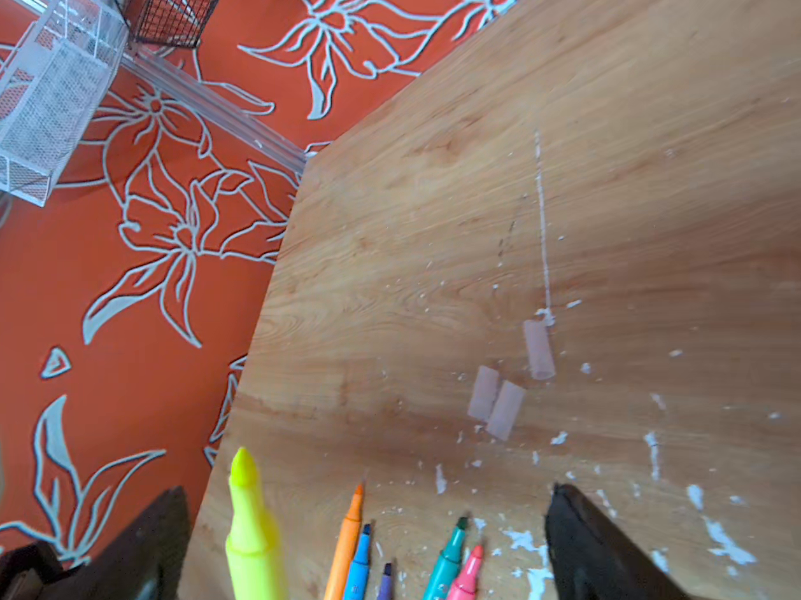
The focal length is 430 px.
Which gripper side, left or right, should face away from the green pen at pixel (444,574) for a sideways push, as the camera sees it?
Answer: left
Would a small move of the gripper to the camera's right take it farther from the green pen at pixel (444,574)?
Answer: no
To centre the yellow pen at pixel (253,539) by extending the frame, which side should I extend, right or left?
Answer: left
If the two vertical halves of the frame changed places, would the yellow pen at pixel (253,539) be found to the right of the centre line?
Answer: yes
